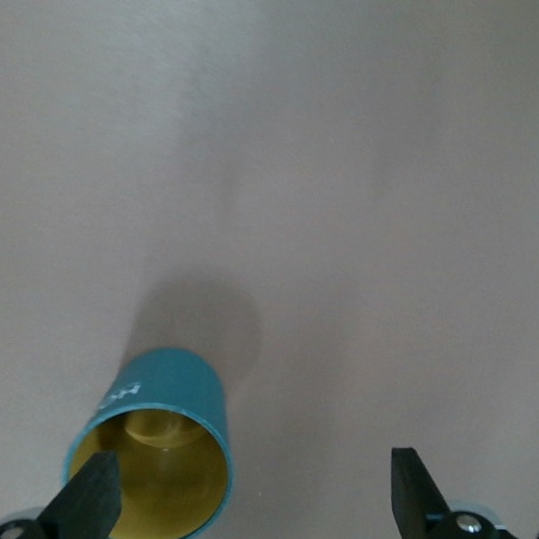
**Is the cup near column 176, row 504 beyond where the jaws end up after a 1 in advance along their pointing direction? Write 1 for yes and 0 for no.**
1

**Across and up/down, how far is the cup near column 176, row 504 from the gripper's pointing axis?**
2.0 in to the left, then 2.8 in down.

